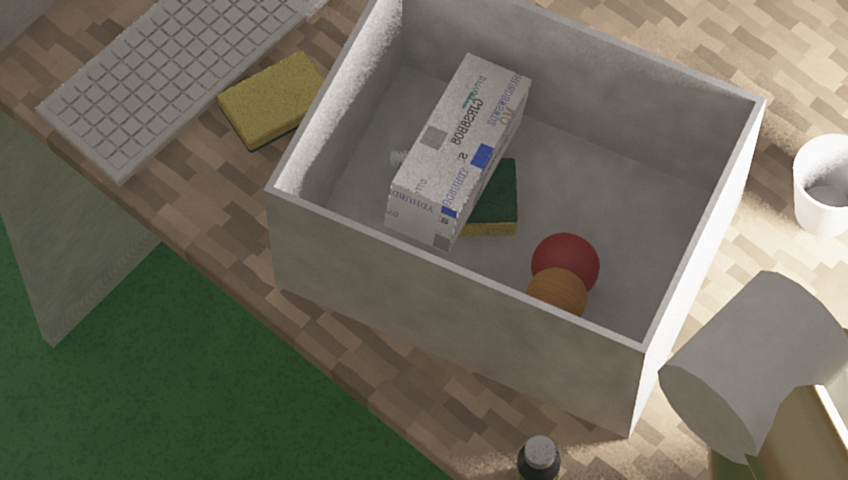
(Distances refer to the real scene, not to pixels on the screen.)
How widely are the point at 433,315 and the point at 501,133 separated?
0.658 feet

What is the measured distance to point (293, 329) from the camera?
8.628ft

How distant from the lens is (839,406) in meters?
2.328

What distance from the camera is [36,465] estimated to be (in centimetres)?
333.5

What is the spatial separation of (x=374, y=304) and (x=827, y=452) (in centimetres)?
68.8

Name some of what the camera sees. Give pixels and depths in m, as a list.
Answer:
- bottle [538,460]: 2.467 m

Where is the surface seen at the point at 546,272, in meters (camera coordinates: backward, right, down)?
(-2.550, 0.123, 0.032)

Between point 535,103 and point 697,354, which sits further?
point 535,103

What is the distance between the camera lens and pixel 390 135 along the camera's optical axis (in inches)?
107.25

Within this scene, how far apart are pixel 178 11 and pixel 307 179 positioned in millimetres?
319

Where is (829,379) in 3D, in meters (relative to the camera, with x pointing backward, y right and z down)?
(-2.042, 0.325, 0.112)

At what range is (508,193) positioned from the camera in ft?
8.700

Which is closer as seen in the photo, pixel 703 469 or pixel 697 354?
pixel 697 354

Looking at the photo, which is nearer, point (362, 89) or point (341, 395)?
point (362, 89)

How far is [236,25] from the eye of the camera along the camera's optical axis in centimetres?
276.6

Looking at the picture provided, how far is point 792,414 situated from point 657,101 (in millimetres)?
640

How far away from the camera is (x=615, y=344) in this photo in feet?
7.850

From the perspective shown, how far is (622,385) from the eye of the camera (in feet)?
8.098
